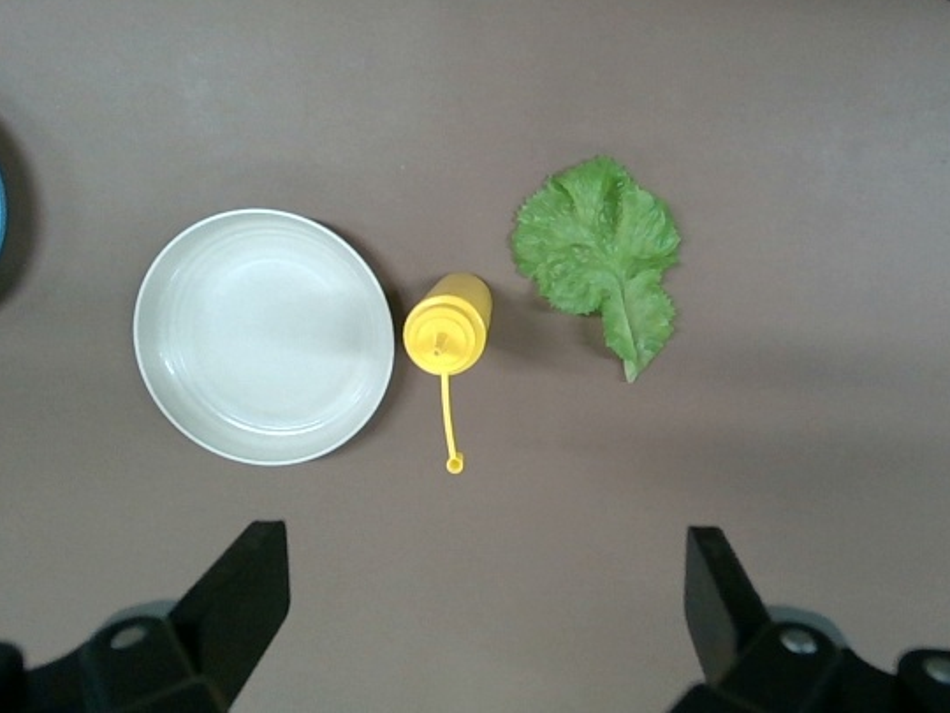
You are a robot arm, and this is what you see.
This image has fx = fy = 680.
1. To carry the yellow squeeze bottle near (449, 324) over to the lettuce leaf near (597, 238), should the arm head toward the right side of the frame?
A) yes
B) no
A)
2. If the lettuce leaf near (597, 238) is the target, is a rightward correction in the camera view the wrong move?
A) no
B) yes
A)
